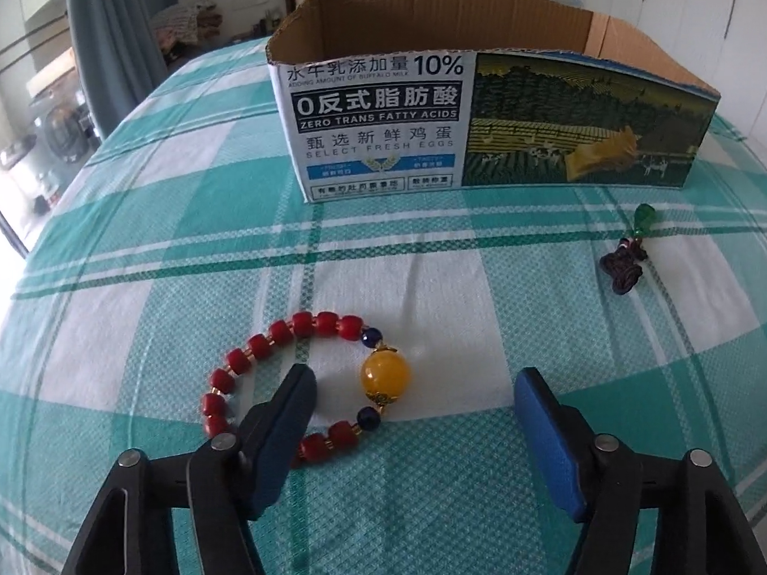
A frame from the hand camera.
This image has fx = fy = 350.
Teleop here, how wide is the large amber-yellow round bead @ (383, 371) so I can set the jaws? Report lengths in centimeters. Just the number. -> 1.7
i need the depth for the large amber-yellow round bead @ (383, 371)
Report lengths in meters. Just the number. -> 0.110
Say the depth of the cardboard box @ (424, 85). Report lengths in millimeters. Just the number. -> 137
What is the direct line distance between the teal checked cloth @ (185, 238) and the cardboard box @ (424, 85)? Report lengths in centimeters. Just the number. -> 15.2
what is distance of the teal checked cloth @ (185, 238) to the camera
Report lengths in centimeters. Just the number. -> 16.8
